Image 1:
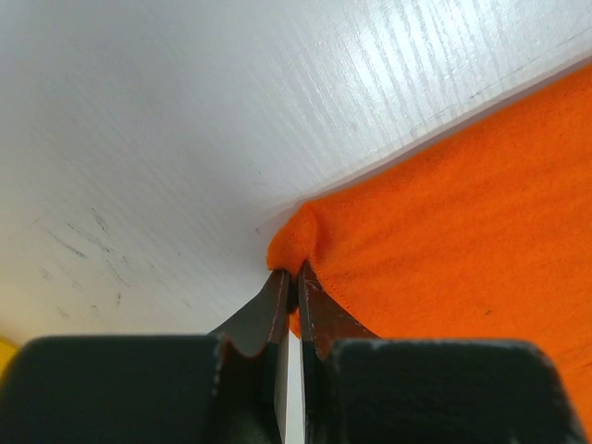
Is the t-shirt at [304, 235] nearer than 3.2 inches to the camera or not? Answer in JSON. {"result": false}
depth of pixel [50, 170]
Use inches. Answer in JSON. {"result_in": 5.0}
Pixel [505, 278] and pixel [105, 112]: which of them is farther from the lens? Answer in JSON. {"result": "pixel [505, 278]"}
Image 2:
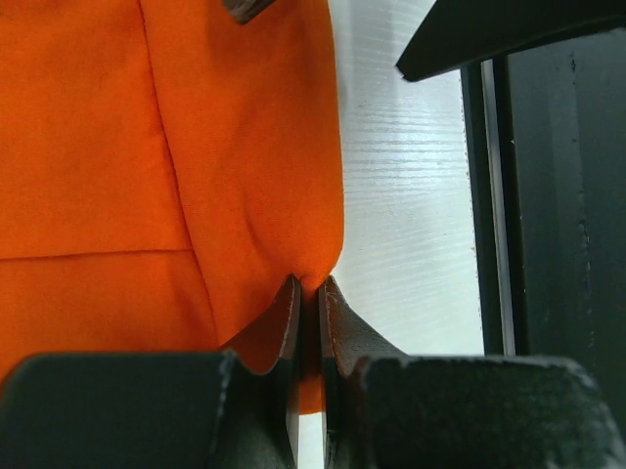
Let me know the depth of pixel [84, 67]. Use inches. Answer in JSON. {"result_in": 5.6}
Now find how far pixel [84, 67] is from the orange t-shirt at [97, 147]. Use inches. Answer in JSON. {"result_in": 1.1}
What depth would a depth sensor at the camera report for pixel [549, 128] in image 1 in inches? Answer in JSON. {"result_in": 4.6}
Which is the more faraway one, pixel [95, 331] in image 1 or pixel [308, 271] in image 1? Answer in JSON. {"result": "pixel [95, 331] in image 1"}
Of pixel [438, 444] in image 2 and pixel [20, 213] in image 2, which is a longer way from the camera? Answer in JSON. {"result": "pixel [20, 213] in image 2"}
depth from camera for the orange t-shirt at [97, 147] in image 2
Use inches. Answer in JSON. {"result_in": 5.7}
